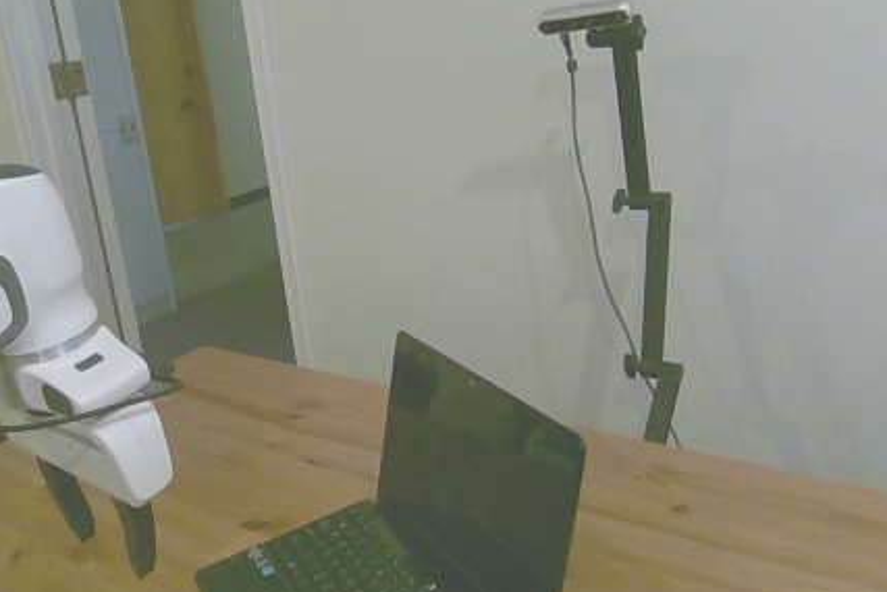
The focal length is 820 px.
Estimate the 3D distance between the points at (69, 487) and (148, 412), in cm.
16.8
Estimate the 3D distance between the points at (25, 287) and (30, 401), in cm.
9.3
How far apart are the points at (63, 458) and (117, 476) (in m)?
0.08
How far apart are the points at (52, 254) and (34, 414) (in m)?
0.13
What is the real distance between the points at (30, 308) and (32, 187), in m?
0.09
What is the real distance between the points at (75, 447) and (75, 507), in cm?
11.7
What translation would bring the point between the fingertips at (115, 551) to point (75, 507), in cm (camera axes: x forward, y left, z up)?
1.3, 3.8, 3.4
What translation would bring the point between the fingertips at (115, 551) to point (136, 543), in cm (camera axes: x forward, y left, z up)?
-5.1, -3.0, 2.5
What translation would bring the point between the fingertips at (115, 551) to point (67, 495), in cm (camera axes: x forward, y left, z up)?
0.5, 4.3, 4.7
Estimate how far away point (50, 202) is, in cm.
59.2
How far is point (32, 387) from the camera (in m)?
0.60
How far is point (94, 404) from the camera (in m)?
0.58
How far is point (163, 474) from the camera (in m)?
0.61
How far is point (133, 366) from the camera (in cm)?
60.8
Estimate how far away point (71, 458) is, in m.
0.65
